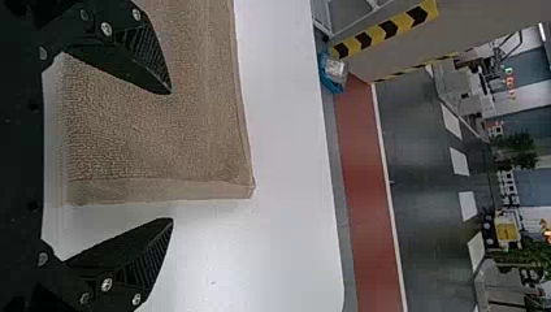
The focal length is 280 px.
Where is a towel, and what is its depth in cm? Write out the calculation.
Pixel: (161, 130)
Edges: (52, 105), (240, 96)
Span in the image = sqrt((240 - 52)^2 + (105 - 96)^2) = 188 px
Real span: about 15.9 cm
Distance from the camera = focal length * real span / span in the image = 280 * 15.9 / 188 = 23.7 cm
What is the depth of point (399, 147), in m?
3.301
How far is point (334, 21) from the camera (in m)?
2.237
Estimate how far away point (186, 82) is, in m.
0.253
